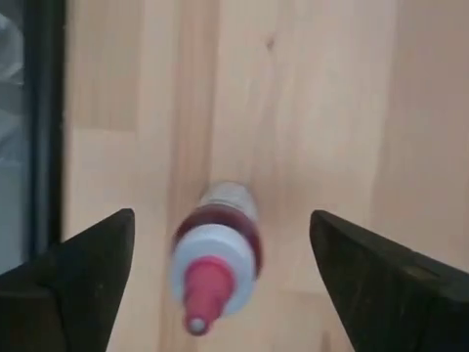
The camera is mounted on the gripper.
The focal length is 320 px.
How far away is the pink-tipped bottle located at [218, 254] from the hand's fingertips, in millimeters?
16 mm from the fingertips.
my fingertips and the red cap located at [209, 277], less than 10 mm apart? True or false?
False
